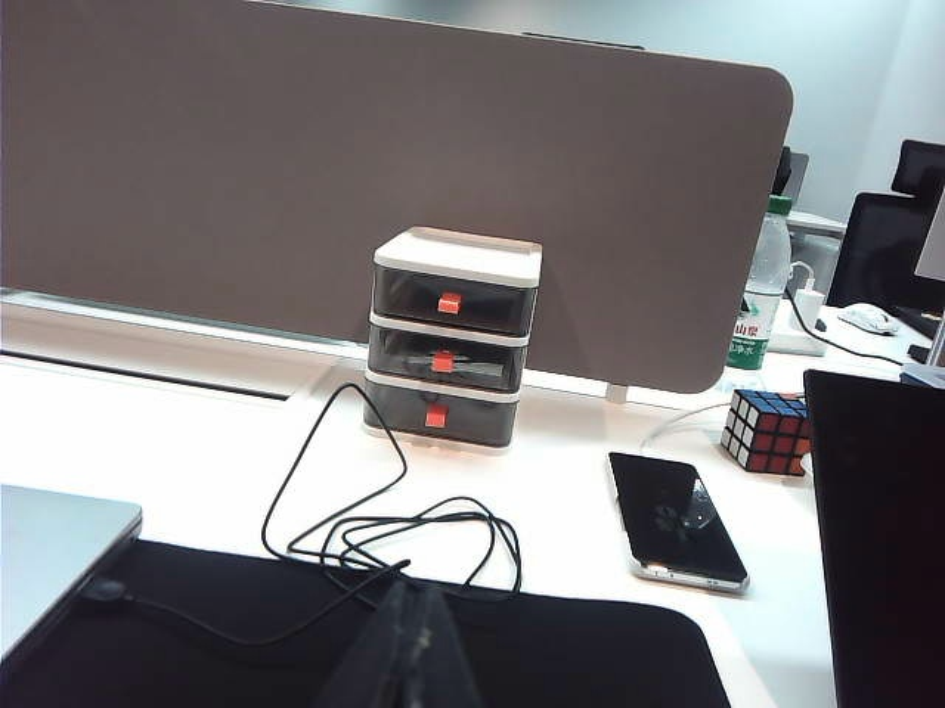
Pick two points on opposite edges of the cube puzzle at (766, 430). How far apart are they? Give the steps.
Physical size ≈ 7.2 cm
Edges: (763, 470), (770, 392)
Size in the image = √((770 − 763)² + (470 − 392)²) = 78 px
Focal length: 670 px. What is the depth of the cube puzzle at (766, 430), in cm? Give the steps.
Distance = focal length × physical size ÷ size in the image = 670 × 7.2 ÷ 78 = 61.8 cm
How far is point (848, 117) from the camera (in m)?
4.09
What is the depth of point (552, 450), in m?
0.60
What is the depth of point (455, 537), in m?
0.46
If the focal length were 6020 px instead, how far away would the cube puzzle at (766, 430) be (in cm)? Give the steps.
Distance = focal length × physical size ÷ size in the image = 6020 × 7.2 ÷ 78 = 555.7 cm
